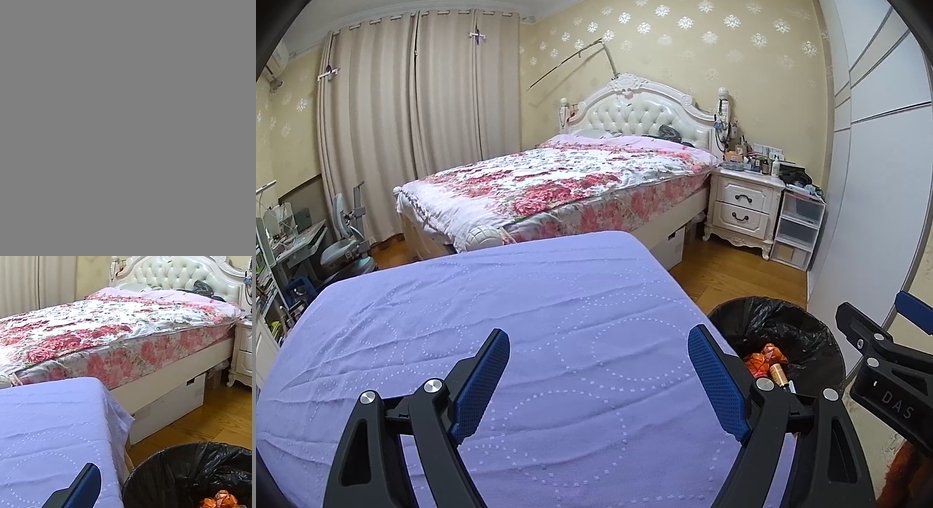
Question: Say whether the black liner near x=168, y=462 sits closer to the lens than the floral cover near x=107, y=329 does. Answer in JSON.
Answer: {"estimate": true}

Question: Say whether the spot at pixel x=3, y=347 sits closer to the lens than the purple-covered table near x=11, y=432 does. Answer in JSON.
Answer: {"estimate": false}

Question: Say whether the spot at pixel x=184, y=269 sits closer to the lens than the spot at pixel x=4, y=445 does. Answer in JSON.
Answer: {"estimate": false}

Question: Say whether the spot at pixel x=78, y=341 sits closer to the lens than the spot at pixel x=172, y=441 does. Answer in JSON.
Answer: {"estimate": true}

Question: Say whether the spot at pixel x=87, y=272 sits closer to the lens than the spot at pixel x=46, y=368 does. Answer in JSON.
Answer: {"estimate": false}

